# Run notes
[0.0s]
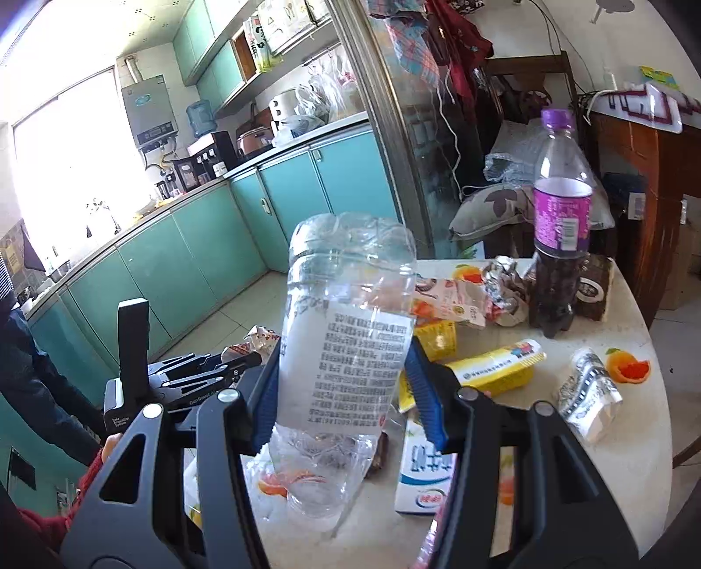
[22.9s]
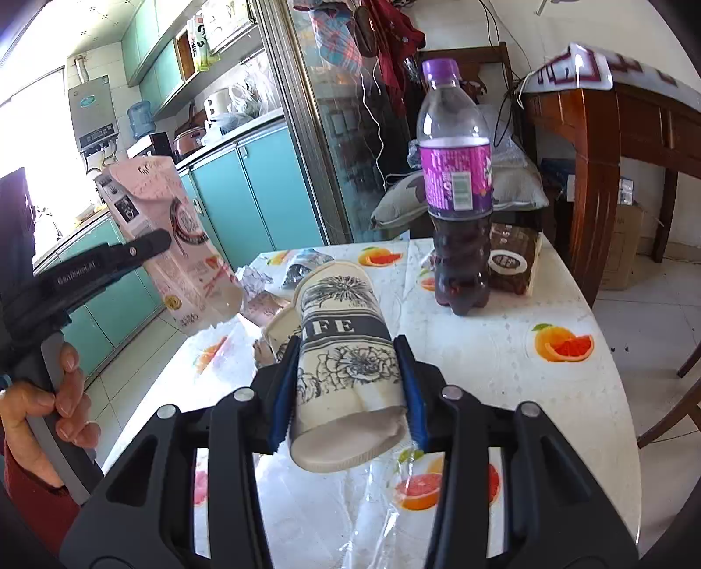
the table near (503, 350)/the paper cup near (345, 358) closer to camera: the paper cup
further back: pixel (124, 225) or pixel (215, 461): pixel (124, 225)
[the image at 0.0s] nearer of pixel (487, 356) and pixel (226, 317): pixel (487, 356)
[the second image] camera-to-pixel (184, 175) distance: 115.0 cm
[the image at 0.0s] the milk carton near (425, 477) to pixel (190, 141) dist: 230.5 cm
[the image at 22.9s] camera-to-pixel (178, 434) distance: 5.6 cm
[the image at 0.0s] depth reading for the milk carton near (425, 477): 15.4 cm
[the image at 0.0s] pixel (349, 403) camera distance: 9.9 cm
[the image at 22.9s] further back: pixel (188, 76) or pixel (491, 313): pixel (188, 76)
